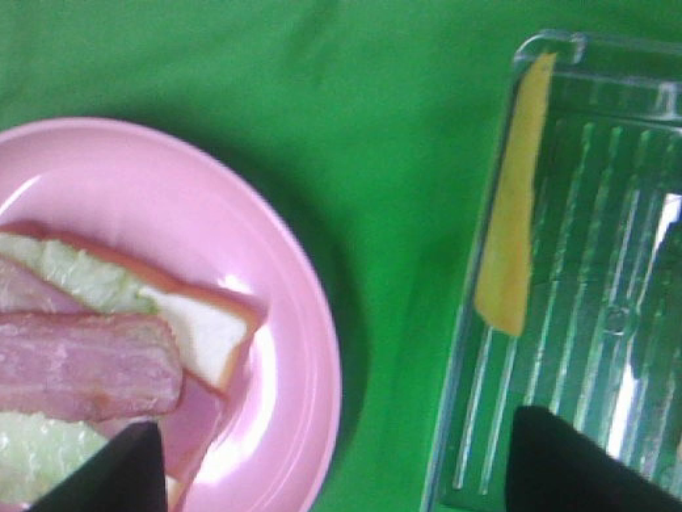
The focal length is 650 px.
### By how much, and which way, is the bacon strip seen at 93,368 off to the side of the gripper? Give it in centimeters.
9.1cm left

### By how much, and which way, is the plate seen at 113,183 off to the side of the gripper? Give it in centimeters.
8.8cm left

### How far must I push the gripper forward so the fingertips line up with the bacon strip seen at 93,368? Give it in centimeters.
14.0cm

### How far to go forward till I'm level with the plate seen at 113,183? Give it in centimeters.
18.2cm

